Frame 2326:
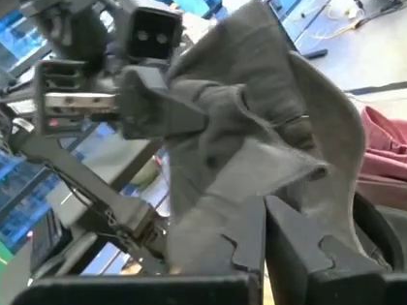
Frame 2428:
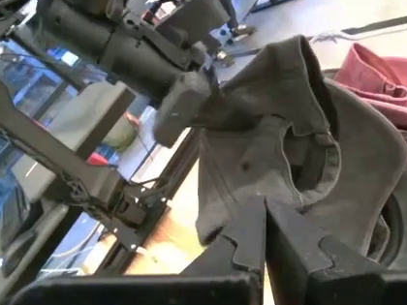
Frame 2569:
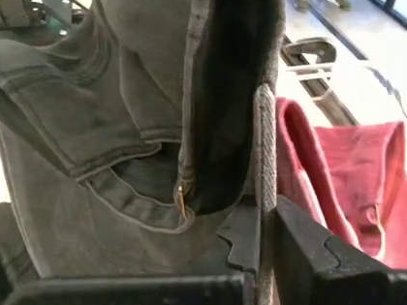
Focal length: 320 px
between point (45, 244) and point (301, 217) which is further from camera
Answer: Point (45, 244).
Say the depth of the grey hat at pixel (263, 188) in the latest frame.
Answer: About 9.4 centimeters.
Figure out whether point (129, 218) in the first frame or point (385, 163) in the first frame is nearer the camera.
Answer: Point (385, 163) in the first frame.
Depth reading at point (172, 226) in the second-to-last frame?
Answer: About 61.5 centimeters.
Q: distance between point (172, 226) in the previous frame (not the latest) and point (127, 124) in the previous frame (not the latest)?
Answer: About 279.4 centimeters.
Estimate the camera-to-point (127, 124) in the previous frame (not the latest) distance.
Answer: About 328.4 centimeters.
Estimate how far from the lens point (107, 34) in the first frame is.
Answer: About 32.1 centimeters.
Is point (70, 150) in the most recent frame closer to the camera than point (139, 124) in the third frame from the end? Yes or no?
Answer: Yes.
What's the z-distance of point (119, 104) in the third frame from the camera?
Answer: About 19.3 centimeters.
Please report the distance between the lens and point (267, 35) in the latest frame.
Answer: About 9.5 centimeters.
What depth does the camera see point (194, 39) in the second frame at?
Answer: About 28.4 centimeters.
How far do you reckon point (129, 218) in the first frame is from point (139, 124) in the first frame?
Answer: About 43.3 centimeters.
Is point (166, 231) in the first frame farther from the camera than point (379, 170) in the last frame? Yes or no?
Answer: Yes.
